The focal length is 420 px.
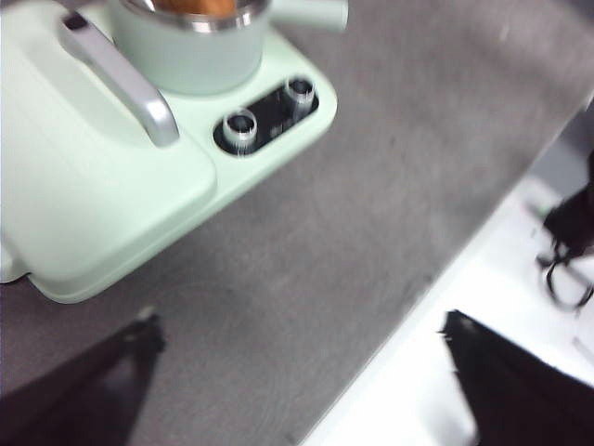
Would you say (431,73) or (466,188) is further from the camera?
(431,73)

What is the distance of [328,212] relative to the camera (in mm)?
479

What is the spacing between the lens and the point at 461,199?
531mm

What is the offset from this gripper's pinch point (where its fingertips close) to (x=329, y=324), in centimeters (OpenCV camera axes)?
(2.5, 7.2, 29.8)

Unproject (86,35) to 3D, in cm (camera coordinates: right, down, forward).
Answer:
(-17.8, -15.4, 34.7)

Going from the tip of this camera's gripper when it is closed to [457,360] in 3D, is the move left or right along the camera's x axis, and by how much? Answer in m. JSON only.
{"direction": "right", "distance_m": 0.039}

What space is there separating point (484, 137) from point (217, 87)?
37.5cm

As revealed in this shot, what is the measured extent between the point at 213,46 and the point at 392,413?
37.4 cm

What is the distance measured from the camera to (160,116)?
1.110 ft

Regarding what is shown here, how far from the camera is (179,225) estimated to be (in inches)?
14.50

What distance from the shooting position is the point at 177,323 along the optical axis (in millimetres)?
390

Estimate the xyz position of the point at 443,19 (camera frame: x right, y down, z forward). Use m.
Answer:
(0.224, -0.329, 0.683)

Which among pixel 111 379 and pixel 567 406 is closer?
pixel 567 406

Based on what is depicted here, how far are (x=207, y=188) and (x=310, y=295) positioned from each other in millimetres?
153

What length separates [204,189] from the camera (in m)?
0.360

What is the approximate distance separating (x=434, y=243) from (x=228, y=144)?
26.0cm

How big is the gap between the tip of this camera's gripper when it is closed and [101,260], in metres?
0.249

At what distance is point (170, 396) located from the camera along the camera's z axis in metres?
0.363

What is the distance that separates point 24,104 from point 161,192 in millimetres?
136

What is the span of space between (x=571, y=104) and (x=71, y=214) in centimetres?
70.8

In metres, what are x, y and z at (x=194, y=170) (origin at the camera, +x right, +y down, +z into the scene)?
(-0.093, -0.045, 0.360)

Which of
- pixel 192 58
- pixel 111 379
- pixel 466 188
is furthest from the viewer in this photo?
pixel 466 188

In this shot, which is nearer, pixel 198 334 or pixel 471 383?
pixel 471 383

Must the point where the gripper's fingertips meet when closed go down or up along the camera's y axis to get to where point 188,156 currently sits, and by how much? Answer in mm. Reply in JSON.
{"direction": "up", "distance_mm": 87}

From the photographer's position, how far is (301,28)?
0.599m

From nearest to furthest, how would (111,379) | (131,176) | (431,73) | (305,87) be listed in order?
(111,379) < (131,176) < (305,87) < (431,73)

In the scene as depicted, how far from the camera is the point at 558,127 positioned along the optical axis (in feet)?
2.070
